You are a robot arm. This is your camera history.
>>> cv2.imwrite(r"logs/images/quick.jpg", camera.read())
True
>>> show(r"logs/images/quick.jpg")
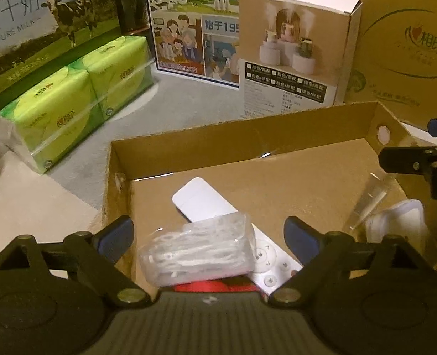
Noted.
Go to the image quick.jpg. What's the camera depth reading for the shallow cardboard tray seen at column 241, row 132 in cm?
28.0 centimetres, roughly.

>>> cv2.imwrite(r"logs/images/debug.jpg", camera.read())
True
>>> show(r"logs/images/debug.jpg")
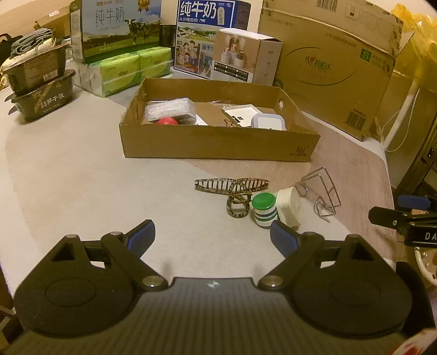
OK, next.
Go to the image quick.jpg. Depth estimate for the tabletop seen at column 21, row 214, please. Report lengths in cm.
It's about 26.5 centimetres away.

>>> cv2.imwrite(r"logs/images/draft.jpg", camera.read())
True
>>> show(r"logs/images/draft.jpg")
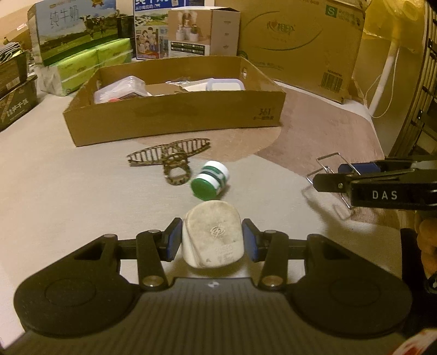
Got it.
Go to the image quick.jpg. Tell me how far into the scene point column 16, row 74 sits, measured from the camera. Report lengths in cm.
Roughly 26.2 centimetres from the viewpoint.

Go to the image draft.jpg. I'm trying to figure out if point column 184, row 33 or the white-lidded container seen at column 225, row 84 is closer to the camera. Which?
The white-lidded container seen at column 225, row 84 sits closer.

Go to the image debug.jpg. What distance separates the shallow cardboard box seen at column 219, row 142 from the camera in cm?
30.7 centimetres from the camera.

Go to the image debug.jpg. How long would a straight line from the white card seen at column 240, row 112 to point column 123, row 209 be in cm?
My estimate is 33.7 centimetres.

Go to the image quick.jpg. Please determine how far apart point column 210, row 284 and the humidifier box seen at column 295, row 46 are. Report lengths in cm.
Around 25.0 centimetres.

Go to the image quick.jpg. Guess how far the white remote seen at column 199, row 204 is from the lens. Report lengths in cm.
About 25.2 centimetres.

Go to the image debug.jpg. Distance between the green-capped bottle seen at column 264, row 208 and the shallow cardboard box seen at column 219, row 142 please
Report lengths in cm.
Roughly 12.7 centimetres in a straight line.

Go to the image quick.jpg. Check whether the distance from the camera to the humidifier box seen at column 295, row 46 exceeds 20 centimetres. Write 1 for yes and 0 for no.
1

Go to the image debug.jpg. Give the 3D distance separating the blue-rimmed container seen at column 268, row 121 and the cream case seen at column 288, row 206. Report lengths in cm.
That's roughly 17.7 centimetres.

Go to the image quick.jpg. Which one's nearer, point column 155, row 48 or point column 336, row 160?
Point column 336, row 160 is the nearer one.

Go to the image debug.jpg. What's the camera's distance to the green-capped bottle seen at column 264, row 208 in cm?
Looks like 23.3 centimetres.

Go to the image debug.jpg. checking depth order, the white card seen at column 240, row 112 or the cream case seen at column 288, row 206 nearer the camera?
the cream case

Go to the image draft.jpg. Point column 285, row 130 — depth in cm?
Point column 285, row 130 sits about 32.2 centimetres away.

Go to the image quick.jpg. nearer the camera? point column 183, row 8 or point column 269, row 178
Point column 269, row 178.

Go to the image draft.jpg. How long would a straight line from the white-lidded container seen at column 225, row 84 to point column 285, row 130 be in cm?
That's roughly 12.5 centimetres.

